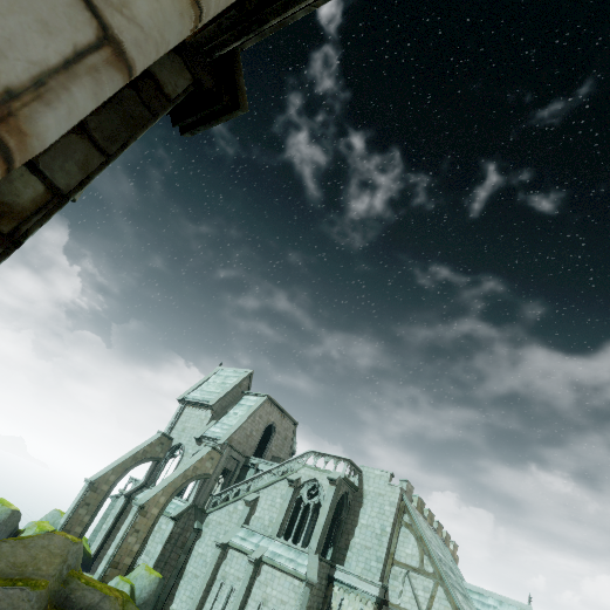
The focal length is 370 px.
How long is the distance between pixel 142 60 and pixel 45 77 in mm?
217

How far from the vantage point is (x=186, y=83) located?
289 centimetres

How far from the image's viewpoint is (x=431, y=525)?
32.0m

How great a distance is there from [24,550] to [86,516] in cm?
1367

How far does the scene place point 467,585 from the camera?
29645mm

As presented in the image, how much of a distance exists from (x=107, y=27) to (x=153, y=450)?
127 ft

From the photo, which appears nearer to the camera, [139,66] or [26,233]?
[139,66]

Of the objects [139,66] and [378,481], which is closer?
[139,66]

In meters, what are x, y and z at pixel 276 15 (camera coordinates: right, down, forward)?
(-0.18, -1.90, 2.64)

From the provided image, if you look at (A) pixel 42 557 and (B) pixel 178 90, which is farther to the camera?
(A) pixel 42 557

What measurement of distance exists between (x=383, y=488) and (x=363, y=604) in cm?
724

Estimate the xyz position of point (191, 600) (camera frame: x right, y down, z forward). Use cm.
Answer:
(-794, 2079, 2504)

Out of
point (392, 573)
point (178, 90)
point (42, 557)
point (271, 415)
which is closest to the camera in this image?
point (178, 90)

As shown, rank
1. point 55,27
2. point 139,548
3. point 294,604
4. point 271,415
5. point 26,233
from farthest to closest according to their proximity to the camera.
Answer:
point 271,415
point 139,548
point 294,604
point 26,233
point 55,27

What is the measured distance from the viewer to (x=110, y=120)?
2400 millimetres

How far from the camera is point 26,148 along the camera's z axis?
0.61 meters

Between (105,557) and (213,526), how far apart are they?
7.40 metres

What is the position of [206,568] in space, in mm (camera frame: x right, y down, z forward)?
(-6685, 18071, 24488)

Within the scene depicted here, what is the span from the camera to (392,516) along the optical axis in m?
25.1

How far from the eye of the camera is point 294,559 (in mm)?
22953

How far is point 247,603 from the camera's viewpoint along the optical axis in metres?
22.3

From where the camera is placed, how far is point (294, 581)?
71.8ft

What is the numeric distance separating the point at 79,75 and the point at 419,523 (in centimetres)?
2963
